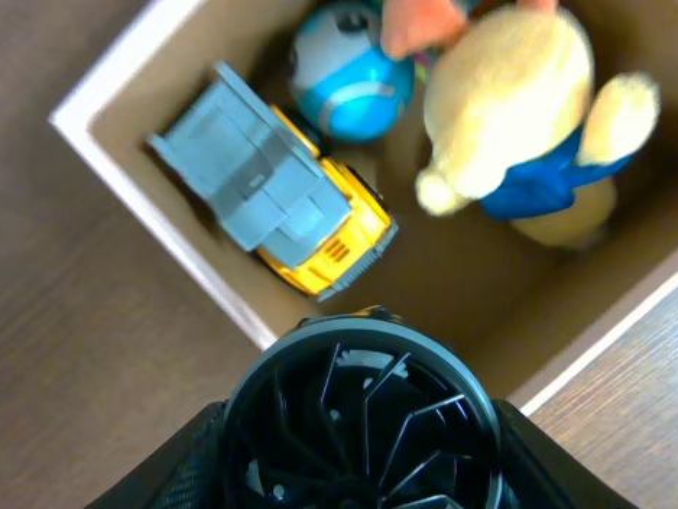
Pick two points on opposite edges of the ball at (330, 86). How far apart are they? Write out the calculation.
Actual size ≈ 4.2 cm
Edge pixels: (300, 109), (381, 50)
Size in the image = sqrt((381 - 300)^2 + (109 - 50)^2) = 100 px
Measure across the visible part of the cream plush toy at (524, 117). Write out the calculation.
Actual size ≈ 7.8 cm
Edge pixels: (427, 92), (638, 147)
Size in the image = sqrt((638 - 427)^2 + (147 - 92)^2) = 218 px
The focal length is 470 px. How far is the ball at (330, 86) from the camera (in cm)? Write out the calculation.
Depth = focal length * actual size / size in the image = 470 * 4.2 / 100 = 19.7 cm
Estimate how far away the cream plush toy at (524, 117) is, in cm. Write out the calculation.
Depth = focal length * actual size / size in the image = 470 * 7.8 / 218 = 16.8 cm
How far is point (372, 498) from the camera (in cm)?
7.7
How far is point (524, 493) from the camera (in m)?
0.072
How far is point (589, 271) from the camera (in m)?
0.207
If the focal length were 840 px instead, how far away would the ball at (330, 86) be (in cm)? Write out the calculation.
Depth = focal length * actual size / size in the image = 840 * 4.2 / 100 = 35.3 cm
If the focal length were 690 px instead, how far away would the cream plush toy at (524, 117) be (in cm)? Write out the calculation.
Depth = focal length * actual size / size in the image = 690 * 7.8 / 218 = 24.7 cm
